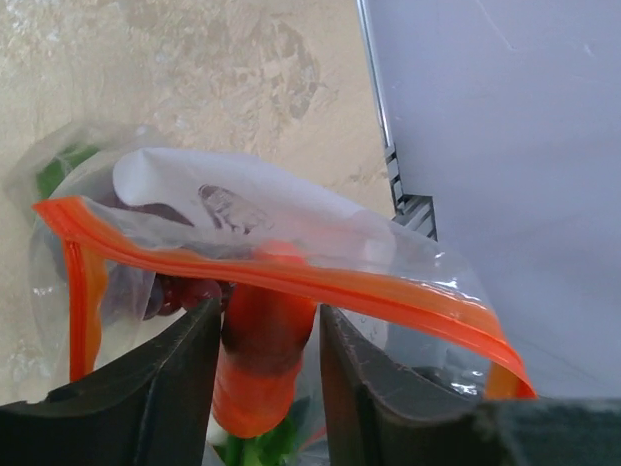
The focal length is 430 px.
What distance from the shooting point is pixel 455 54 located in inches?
17.21

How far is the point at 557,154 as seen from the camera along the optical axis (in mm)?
430

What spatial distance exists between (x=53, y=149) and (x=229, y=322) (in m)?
0.163

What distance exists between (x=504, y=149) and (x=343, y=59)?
0.197 m

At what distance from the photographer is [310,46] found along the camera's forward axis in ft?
1.191

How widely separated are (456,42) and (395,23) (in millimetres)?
67

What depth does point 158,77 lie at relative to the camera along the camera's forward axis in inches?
10.58

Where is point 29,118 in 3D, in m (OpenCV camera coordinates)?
(-0.148, -0.060, 0.219)

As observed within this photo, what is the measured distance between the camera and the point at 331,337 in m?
0.108

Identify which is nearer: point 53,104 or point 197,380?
point 197,380

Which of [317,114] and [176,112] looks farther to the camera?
[317,114]

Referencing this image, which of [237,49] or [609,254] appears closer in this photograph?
[237,49]

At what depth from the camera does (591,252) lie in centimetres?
46.3

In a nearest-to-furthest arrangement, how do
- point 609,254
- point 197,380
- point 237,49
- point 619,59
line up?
point 197,380, point 237,49, point 619,59, point 609,254

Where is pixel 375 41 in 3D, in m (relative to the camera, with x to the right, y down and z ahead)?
(0.070, -0.209, 0.475)

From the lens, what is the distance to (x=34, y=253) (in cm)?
23.1

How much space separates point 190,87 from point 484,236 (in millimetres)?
398

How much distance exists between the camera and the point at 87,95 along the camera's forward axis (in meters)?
0.239

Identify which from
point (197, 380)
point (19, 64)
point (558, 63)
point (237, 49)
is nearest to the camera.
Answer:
point (197, 380)

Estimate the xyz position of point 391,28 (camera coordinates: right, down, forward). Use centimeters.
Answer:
(8.5, -21.5, 45.9)

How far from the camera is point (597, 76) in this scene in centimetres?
37.6
